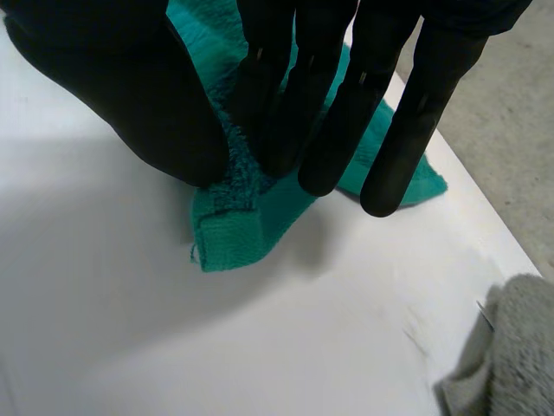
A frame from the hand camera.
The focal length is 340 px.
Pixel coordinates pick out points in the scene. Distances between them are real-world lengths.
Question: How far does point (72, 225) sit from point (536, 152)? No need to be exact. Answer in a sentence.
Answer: Measured point to point, point (536, 152) and point (72, 225) are 53 cm apart.

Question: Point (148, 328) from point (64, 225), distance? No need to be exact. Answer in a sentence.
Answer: Point (64, 225) lies at a distance from point (148, 328) of about 4 cm.

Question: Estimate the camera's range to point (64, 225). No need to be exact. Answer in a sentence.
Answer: The distance from the camera to point (64, 225) comes out to 10 cm.

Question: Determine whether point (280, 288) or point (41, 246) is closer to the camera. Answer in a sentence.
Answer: For point (280, 288) versus point (41, 246), closer to the camera is point (41, 246).

